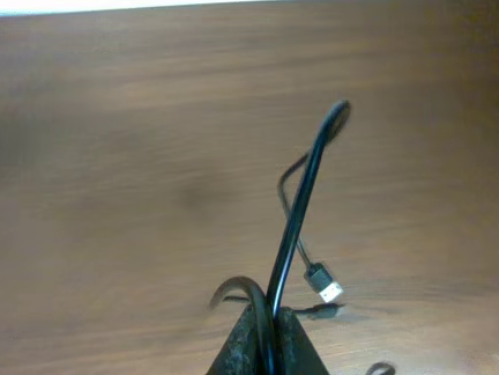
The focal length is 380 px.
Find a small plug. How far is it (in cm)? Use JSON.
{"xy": [318, 278], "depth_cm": 39.3}
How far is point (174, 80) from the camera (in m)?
0.45
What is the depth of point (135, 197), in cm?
40.0
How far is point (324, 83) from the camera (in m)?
0.47
